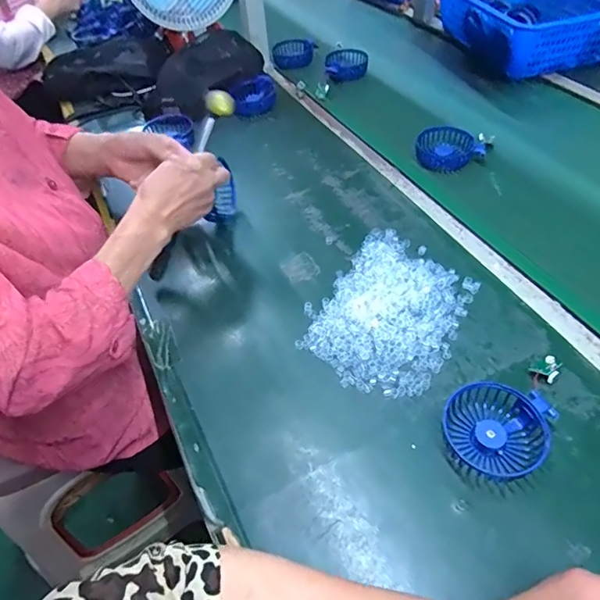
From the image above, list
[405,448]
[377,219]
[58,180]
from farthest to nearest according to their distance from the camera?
1. [377,219]
2. [58,180]
3. [405,448]

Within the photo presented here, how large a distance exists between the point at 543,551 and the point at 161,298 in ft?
1.595

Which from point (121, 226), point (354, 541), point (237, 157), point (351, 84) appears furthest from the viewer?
point (351, 84)

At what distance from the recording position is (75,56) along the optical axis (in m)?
0.984

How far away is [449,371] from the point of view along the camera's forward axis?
0.497m

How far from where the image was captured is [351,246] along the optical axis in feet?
2.083

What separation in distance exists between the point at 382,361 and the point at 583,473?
20.8 centimetres

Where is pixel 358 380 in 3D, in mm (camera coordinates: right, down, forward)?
(63, 85, 500)

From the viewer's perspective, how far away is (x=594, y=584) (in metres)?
0.297

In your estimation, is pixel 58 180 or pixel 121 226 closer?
pixel 121 226

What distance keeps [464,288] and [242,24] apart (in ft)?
2.344

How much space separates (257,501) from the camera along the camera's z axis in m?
0.429

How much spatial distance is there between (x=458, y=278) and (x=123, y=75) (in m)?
0.806

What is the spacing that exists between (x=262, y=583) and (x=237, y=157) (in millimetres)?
634

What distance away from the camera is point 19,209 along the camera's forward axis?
495mm

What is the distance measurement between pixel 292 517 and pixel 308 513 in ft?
0.050

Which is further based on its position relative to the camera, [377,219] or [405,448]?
[377,219]

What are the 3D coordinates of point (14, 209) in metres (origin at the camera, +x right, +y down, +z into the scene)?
(-0.298, -0.094, 0.489)

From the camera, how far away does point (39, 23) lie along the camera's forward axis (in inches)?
45.26

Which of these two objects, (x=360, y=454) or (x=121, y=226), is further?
(x=121, y=226)

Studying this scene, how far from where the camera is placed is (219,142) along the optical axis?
2.695 feet

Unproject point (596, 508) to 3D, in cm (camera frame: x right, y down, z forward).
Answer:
(25.5, 17.9, 40.4)

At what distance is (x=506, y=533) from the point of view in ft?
1.310
